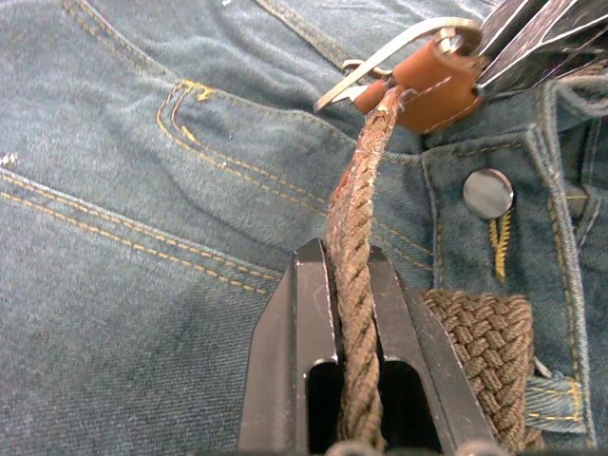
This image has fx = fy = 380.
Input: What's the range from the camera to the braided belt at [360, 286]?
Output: 6.6 cm from the camera.
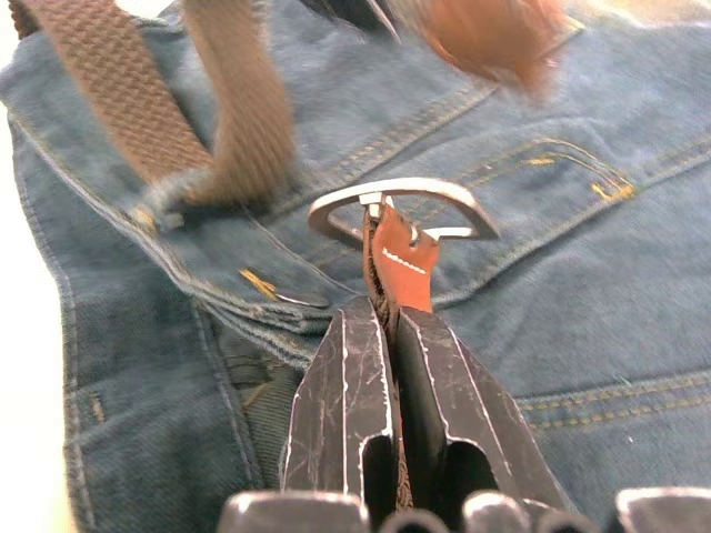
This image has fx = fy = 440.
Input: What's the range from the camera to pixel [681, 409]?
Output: 14.1 cm from the camera.
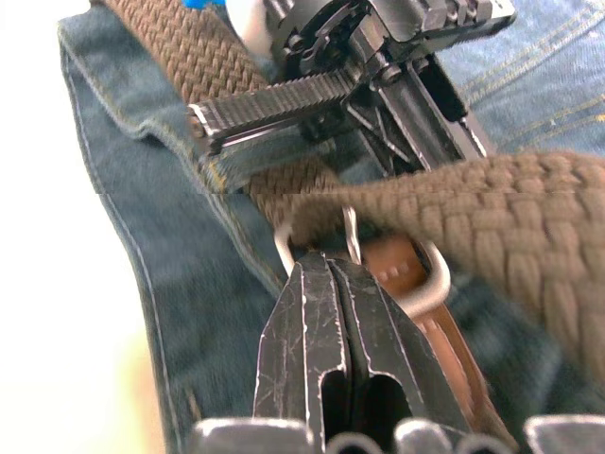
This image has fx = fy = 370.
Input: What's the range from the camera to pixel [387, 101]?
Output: 11.9 cm from the camera.
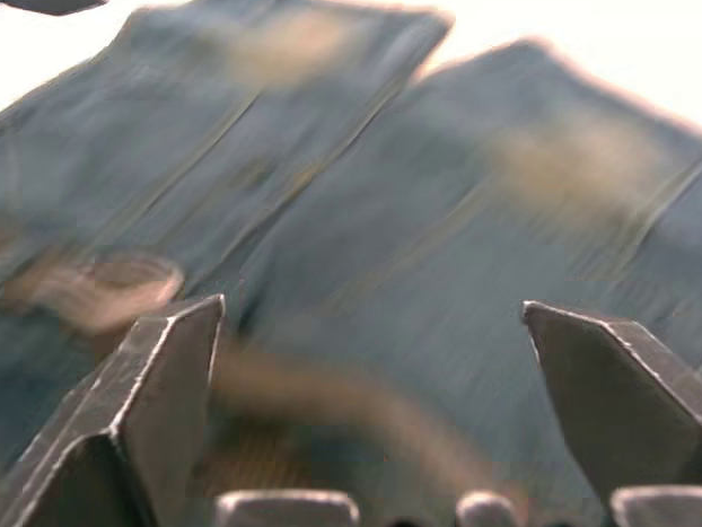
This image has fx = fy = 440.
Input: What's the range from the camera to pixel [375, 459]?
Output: 17.5 cm from the camera.
